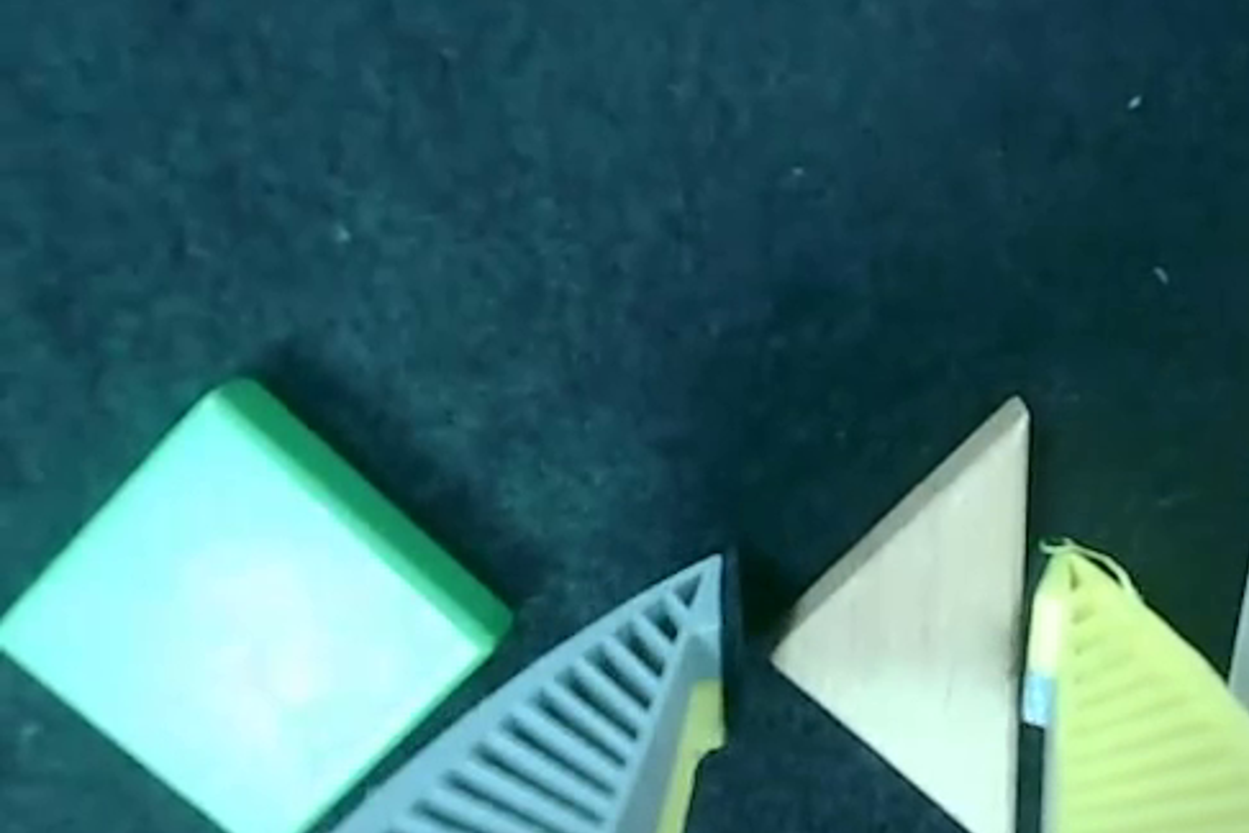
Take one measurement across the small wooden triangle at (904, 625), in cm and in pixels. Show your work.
Real span ≈ 2.3 cm
Opposite edges: (789, 622), (1023, 630)
Span in the image = √((1023 − 789)² + (630 − 622)²) = 234 px
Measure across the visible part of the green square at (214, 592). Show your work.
Real span ≈ 3.4 cm
Opposite edges: (110, 499), (389, 749)
Span in the image = √((389 − 110)² + (749 − 499)²) = 375 px
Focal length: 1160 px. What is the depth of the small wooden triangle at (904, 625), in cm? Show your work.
Distance from the camera = focal length × real span ÷ span in the image = 1160 × 2.3 ÷ 234 = 11.4 cm
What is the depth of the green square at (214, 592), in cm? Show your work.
Distance from the camera = focal length × real span ÷ span in the image = 1160 × 3.4 ÷ 375 = 10.5 cm
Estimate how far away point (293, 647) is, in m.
0.109
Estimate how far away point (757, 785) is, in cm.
12.6
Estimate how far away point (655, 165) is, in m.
0.106
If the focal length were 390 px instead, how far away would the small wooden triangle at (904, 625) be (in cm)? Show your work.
Distance from the camera = focal length × real span ÷ span in the image = 390 × 2.3 ÷ 234 = 3.8 cm
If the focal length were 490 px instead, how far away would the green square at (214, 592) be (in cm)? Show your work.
Distance from the camera = focal length × real span ÷ span in the image = 490 × 3.4 ÷ 375 = 4.4 cm
